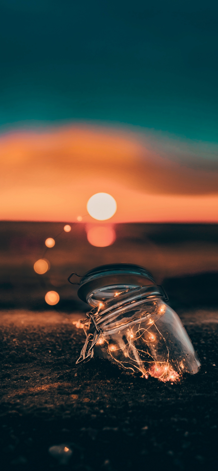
the glass jar at 135,325 width: 0.122 meters
the jar lid at 113,278 depth from viewpoint: 0.374 meters
line length the glass jar at 135,325 to the metal clasp at 88,338: 0.055 meters
